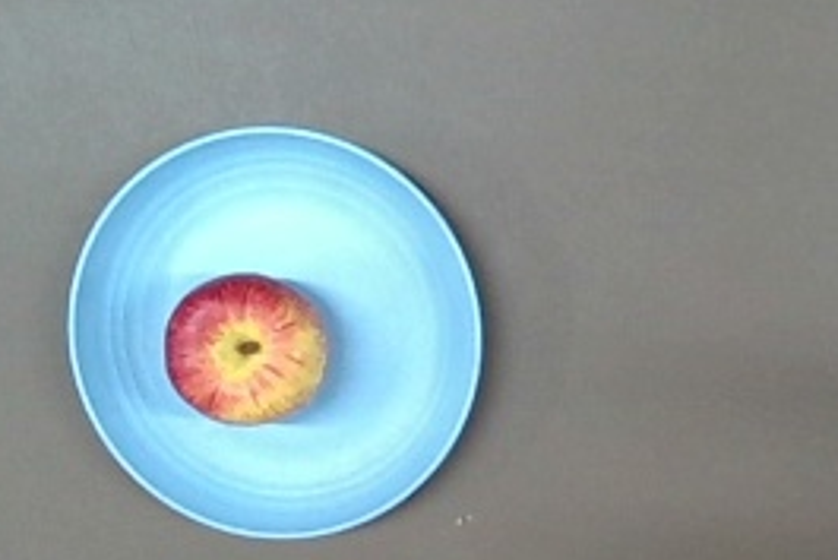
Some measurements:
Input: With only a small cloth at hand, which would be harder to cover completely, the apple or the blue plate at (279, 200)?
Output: the blue plate
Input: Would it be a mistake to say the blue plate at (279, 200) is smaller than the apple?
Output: yes
